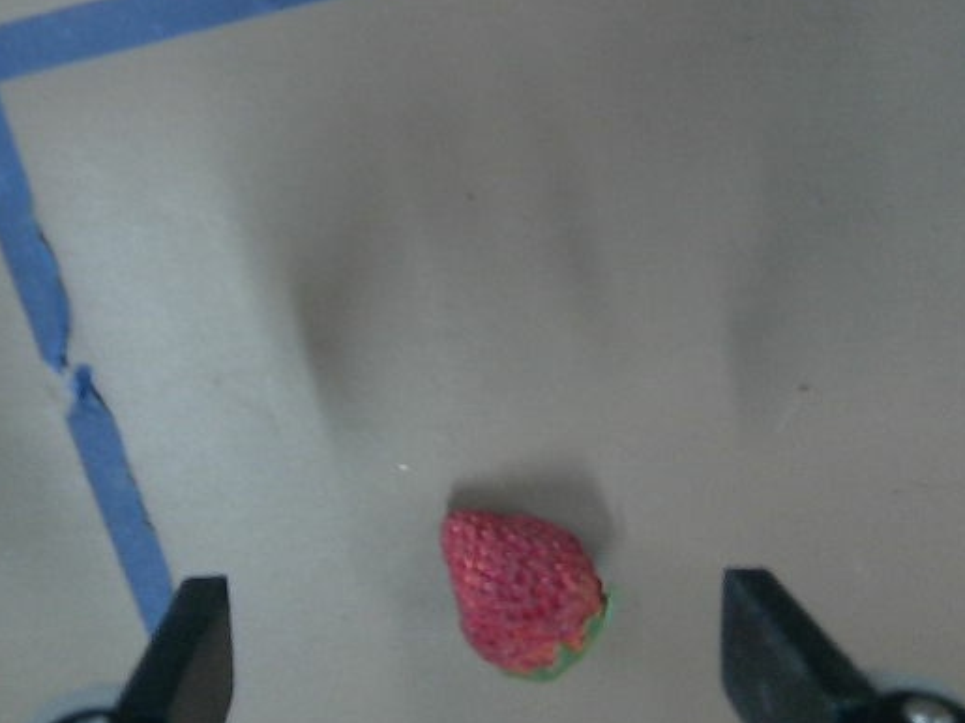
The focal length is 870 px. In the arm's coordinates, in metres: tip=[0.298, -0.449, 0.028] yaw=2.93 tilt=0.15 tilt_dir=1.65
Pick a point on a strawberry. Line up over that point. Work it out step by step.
Strawberry: pixel (529, 592)
Spot straight below the gripper: (458, 527)
Error right in the image: about 0.013 m
Error up in the image: about -0.008 m
Image right, in the arm's axes = (cos(yaw), sin(yaw)) = (cos(2.93), sin(2.93)) = (-0.978, 0.210)
Image up, in the arm's axes = (-sin(yaw), cos(yaw)) = (-0.210, -0.978)
Move = error right * image right + error up * image up = 0.013 * (-0.978, 0.210) + (-0.008) * (-0.210, -0.978) = (-0.011, 0.011) m
Target = tip + move = (0.298, -0.449) + (-0.011, 0.011) = (0.287, -0.438) m
Length of the move = sqrt((-0.011)^2 + 0.011^2) = 0.016 m
Already lined up (within 0.02 m)? 0.016 < 0.02, so yes
